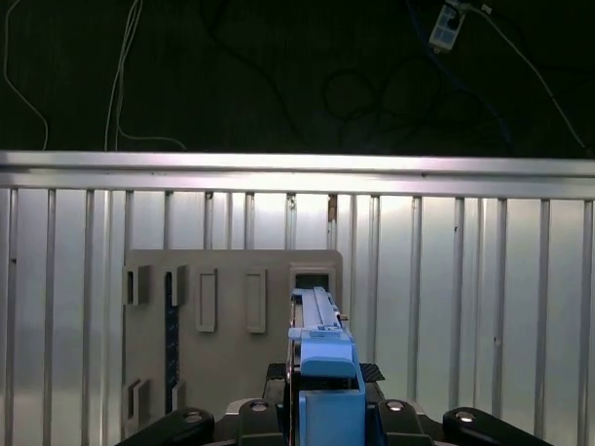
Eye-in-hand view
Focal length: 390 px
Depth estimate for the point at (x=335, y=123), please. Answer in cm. 121
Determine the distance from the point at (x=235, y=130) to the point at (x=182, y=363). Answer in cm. 97
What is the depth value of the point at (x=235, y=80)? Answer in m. 1.23
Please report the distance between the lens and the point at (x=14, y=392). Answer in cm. 38
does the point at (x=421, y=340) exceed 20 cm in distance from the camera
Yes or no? Yes.
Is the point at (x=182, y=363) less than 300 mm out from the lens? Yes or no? No.
